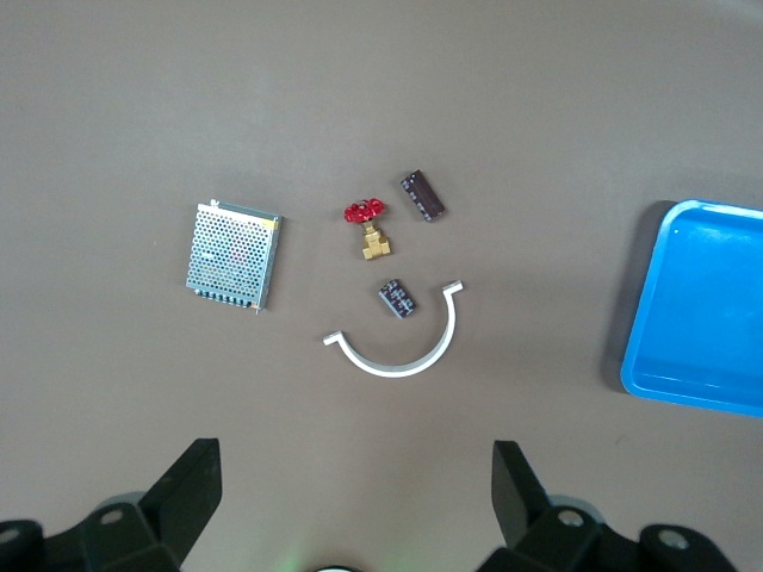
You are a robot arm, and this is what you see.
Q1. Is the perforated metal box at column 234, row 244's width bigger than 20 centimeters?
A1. No

